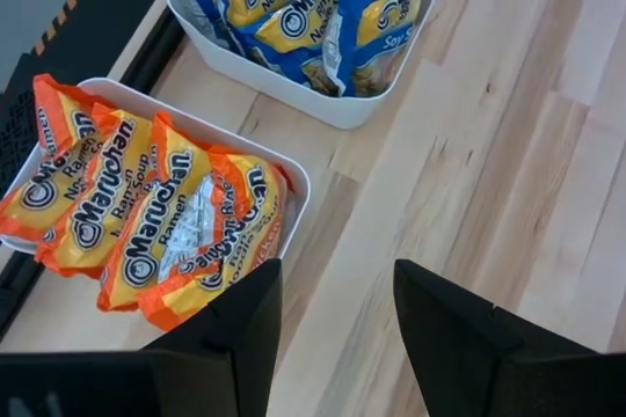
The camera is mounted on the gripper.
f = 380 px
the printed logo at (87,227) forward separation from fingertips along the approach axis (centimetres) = 13
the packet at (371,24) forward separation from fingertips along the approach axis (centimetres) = 17
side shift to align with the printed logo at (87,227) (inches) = left 6
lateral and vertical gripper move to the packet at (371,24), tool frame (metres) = right 0.03 and up 0.09
